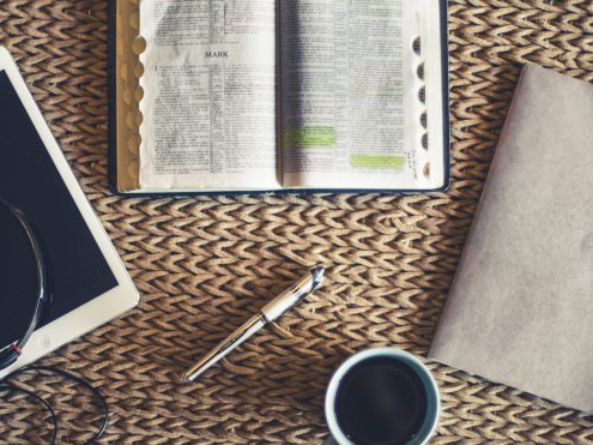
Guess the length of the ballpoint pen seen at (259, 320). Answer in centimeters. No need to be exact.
Approx. 15 cm
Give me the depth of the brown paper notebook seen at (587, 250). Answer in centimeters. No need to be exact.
Approx. 69 cm
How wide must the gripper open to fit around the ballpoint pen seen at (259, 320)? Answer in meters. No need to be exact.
Approx. 0.01 m
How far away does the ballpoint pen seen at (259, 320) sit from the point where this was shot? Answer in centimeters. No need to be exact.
Approx. 67 cm
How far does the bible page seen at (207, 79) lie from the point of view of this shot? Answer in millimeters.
Approx. 693 mm
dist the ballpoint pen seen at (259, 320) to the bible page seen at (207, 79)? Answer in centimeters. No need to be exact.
Approx. 21 cm
